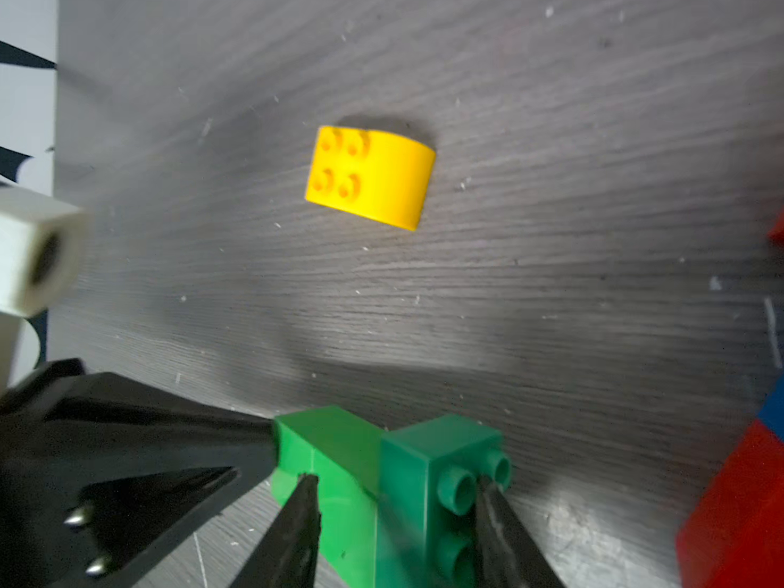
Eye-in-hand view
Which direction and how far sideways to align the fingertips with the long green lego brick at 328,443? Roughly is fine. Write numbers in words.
Three centimetres to the left.

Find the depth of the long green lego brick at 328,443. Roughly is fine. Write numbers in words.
Thirteen centimetres.

